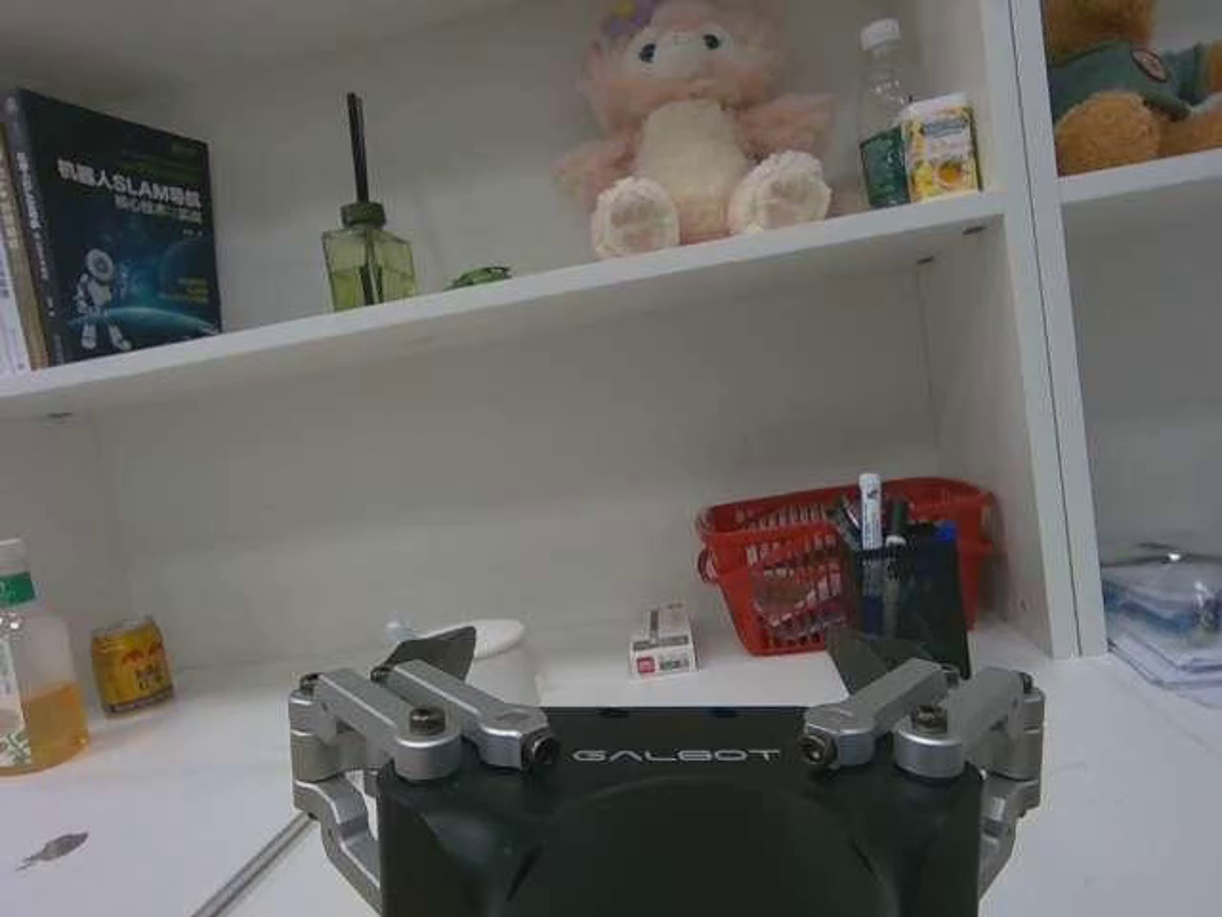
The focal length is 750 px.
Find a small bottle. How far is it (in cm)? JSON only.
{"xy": [371, 266], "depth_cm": 67.9}
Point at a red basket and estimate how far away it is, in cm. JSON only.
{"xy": [778, 562], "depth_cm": 62.4}
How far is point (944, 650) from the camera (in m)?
0.526
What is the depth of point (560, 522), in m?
0.830
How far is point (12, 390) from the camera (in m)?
0.642
